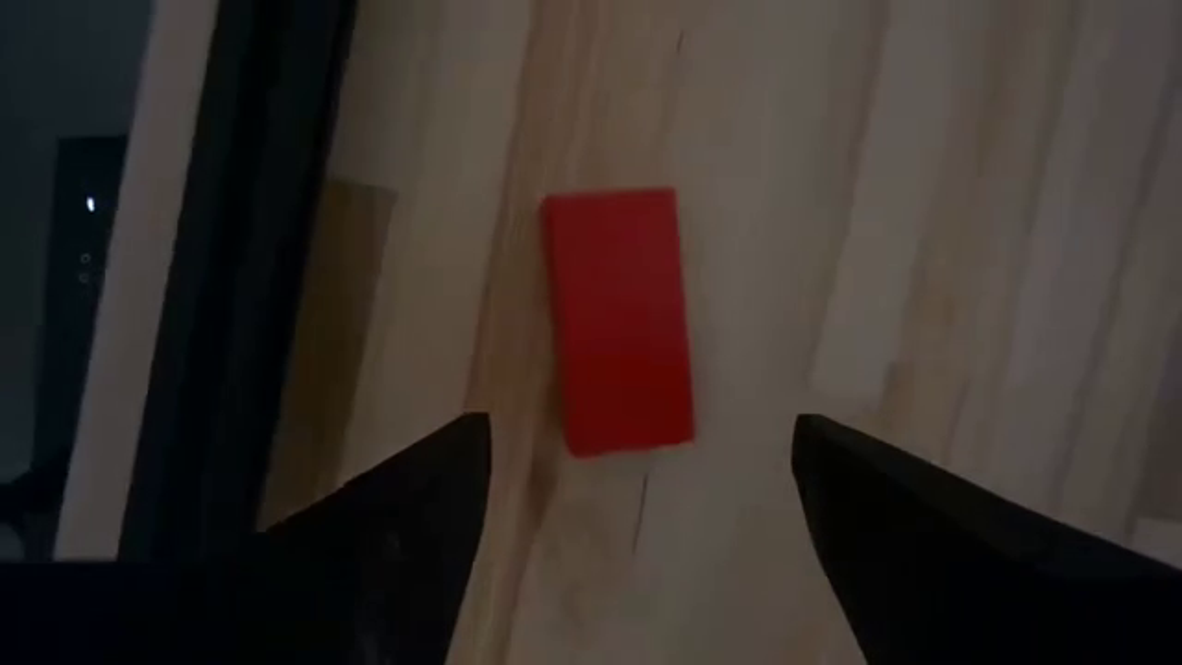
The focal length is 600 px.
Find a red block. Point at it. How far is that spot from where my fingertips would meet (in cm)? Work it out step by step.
Where the fingertips would meet: at (650, 443), depth ≈ 11.0 cm
Red block: at (619, 318), depth ≈ 13.6 cm
Ahead = object depth − fingertip depth = 13.6 − 11.0 = 2.6 cm
Right of the fingertips ≈ -0.5 cm
Down from the fingertips ≈ -2.4 cm
Distance = √(ahead² + right² + down²) = √(2.6² + (-0.5)² + (-2.4)²) = 3.6 cm
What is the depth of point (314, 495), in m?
0.144
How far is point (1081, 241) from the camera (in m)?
0.170
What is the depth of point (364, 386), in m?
0.144
